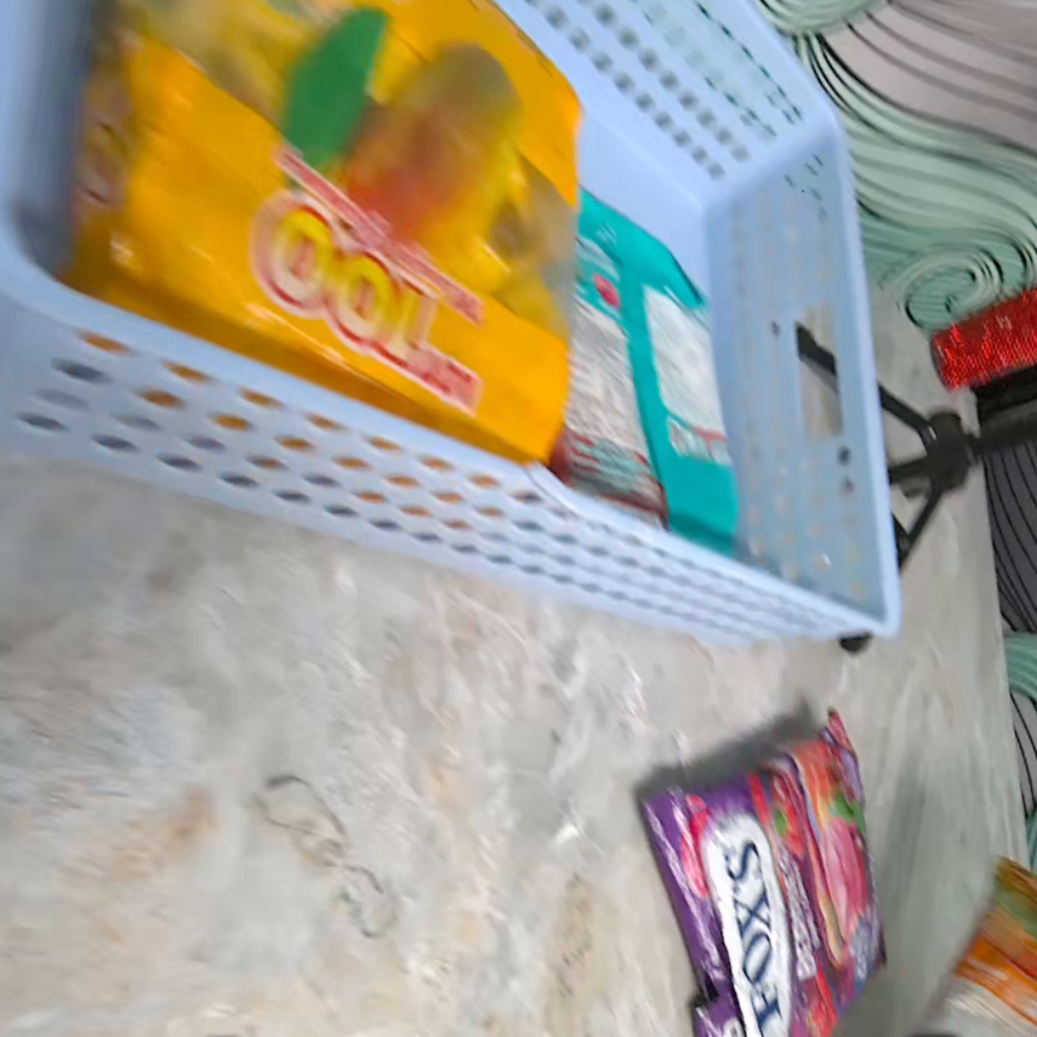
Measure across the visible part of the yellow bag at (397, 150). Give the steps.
True size ≈ 14.1 cm
Edges: (99, 34), (573, 219)
Size in the image = √((573 − 99)² + (219 − 34)²) = 509 px
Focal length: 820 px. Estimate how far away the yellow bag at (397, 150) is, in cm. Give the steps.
Depth = focal length × true size / size in the image = 820 × 14.1 / 509 = 22.7 cm
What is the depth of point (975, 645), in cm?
66.7
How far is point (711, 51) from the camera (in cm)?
36.7
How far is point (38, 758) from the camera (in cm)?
18.9
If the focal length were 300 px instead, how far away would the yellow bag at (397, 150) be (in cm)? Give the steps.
Depth = focal length × true size / size in the image = 300 × 14.1 / 509 = 8.3 cm
